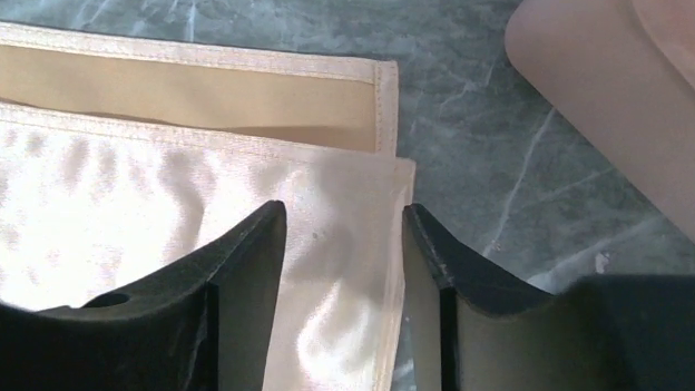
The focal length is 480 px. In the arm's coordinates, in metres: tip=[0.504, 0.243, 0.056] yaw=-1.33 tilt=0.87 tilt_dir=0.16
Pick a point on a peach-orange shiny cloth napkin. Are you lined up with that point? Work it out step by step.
Peach-orange shiny cloth napkin: at (43, 202)
Going straight down, the gripper lands at: (339, 200)
Gap right in the picture ≈ -0.111 m
Gap up in the picture ≈ 0.001 m
Picture right, in the arm's axes = (cos(yaw), sin(yaw)) = (cos(-1.33), sin(-1.33)) = (0.238, -0.971)
Picture up, in the arm's axes = (-sin(yaw), cos(yaw)) = (0.971, 0.238)
Move = gap right × picture right + gap up × picture up = -0.111 × (0.238, -0.971) + 0.001 × (0.971, 0.238) = (-0.025, 0.108) m
Goal = tip + move = (0.504, 0.243) + (-0.025, 0.108) = (0.479, 0.351) m
Length of the move = √((-0.025)² + 0.108²) = 0.111 m
Lined up (within 0.02 m)? 0.111 ≥ 0.02, so no
